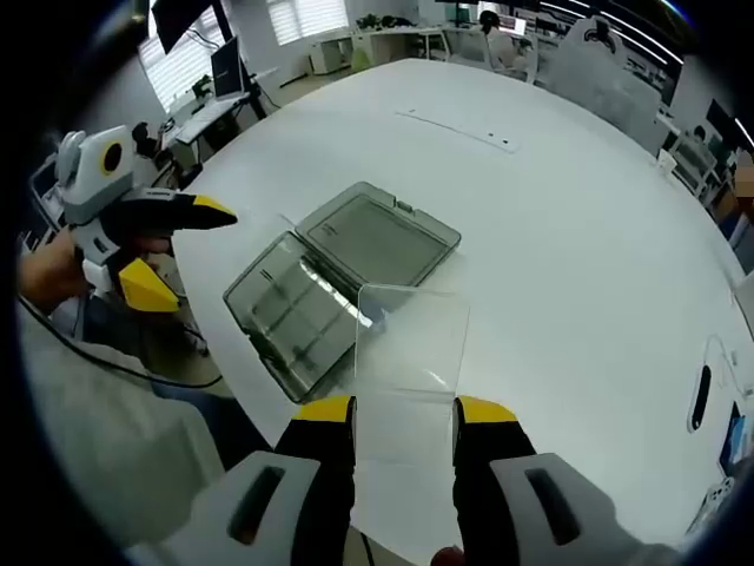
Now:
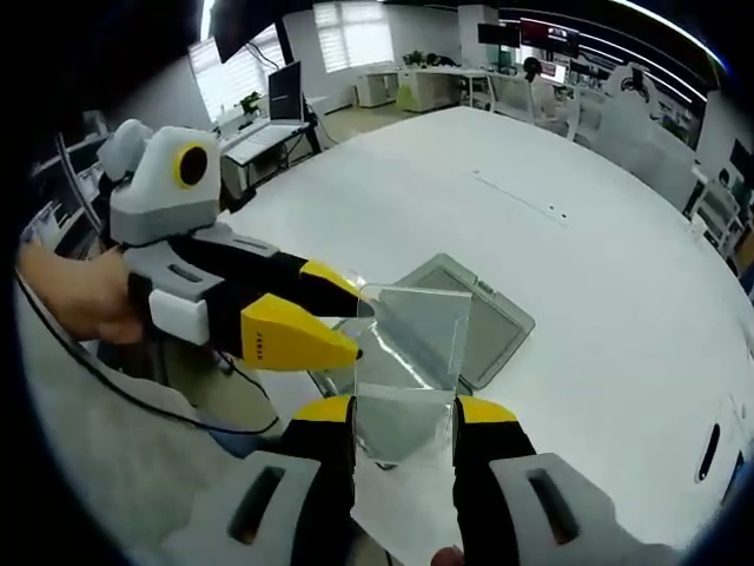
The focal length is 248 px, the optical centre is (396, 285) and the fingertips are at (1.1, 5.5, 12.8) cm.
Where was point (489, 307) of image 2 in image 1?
[409, 226]
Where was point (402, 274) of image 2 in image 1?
[318, 205]
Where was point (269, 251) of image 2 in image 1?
[171, 195]
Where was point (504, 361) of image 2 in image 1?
[423, 276]
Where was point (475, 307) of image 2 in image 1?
[396, 229]
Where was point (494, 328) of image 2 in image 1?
[414, 246]
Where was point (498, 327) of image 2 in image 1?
[421, 245]
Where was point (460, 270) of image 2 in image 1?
[379, 195]
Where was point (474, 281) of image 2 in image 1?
[393, 202]
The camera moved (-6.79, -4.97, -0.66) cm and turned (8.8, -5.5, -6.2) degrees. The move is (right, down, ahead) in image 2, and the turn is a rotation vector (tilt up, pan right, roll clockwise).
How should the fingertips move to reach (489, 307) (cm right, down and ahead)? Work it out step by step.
In image 1: (409, 226)
Lens distortion: too large to triangulate
Estimated depth ≈ 30.5 cm
Right of the camera ≈ 12.0 cm
Down from the camera ≈ 2.8 cm
From the fingertips = (right, down, depth) − fingertips = (12.0, 2.8, 30.5) − (1.1, 5.5, 12.8) = (10.9, -2.7, 17.7) cm
Between the fingers? no
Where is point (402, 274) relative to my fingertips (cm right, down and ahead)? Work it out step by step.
In image 1: (318, 205)
Lens distortion: too large to triangulate
Estimated depth ≈ 37.4 cm
Right of the camera = (x − centre x) × depth / focal length = (402 − 396) × 37.4 / 248 = 0.9 cm
Down from the camera = (y − centre y) × depth / focal length = (274 − 285) × 37.4 / 248 = -1.7 cm
From the fingertips = (right, down, depth) − fingertips = (0.9, -1.7, 37.4) − (1.1, 5.5, 12.8) = (-0.2, -7.2, 24.6) cm
Between the fingers? no
